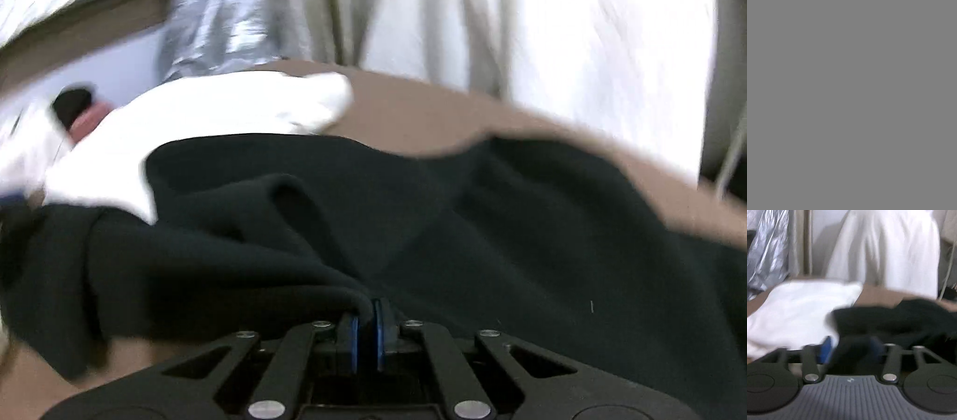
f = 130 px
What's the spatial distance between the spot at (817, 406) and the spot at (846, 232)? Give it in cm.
Roughly 77.0 cm in a straight line.

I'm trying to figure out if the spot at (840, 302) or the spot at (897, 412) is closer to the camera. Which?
Should be the spot at (897, 412).

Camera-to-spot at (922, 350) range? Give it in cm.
It's 8.7 cm away.

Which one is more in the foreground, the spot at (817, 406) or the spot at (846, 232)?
It looks like the spot at (817, 406) is nearer.

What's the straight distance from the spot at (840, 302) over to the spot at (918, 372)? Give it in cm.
The distance is about 32.5 cm.

